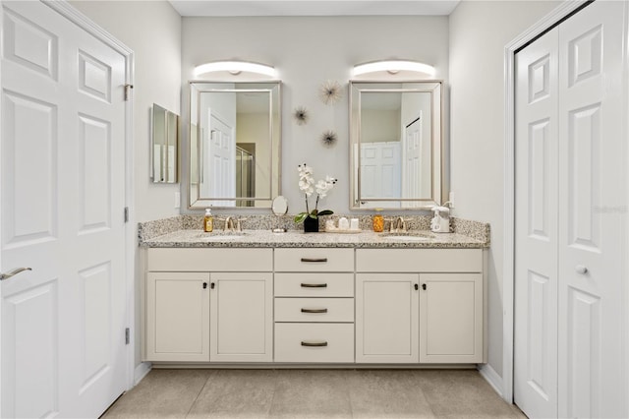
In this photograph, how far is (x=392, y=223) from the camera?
10.2 feet

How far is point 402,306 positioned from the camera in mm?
2518

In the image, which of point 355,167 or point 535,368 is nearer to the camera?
point 535,368

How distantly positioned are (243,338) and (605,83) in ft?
7.24

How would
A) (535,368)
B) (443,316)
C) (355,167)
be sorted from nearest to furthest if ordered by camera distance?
(535,368) → (443,316) → (355,167)

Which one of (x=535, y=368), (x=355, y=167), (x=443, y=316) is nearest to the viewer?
(x=535, y=368)

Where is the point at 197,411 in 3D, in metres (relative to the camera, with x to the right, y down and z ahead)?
(-0.61, 1.05, 2.15)

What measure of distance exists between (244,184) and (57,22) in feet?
5.35

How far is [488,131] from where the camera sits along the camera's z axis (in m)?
2.44

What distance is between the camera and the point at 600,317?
1.56 m

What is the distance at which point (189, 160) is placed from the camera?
3.12 metres

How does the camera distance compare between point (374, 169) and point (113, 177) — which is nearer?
point (113, 177)

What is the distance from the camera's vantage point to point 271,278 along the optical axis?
2.52m

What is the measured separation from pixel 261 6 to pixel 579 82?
2172 mm

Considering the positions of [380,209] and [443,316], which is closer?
[443,316]

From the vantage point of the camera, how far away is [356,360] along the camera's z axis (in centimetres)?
254

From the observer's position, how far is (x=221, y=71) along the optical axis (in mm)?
3121

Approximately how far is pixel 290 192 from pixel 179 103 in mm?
1068

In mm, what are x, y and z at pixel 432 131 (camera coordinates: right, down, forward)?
(893, -589, 3121)

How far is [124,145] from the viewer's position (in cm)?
228

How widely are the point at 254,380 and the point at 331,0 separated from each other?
2.57m

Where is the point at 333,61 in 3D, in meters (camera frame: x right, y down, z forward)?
(0.15, -1.12, 3.13)

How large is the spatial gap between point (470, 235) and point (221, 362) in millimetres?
1790
